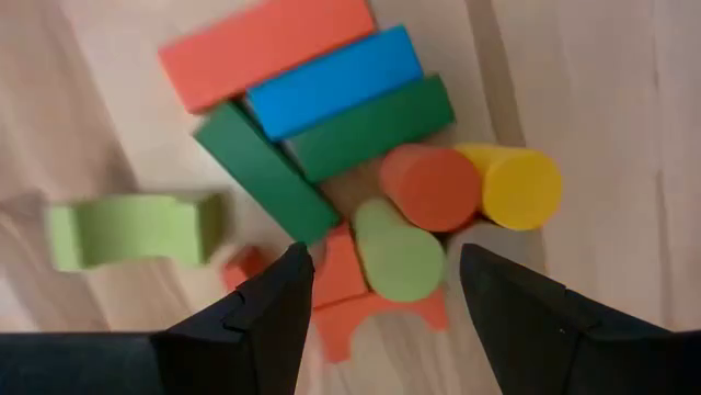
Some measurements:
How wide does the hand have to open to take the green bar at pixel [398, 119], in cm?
2.4 cm

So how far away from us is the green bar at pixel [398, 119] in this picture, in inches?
6.5 in

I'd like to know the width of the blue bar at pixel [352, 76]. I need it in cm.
2.5 cm

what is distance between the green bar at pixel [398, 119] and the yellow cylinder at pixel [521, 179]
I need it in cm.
6.4 cm

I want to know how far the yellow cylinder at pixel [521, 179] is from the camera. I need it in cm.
12.5 cm

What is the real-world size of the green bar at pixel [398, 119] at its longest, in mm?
76 mm

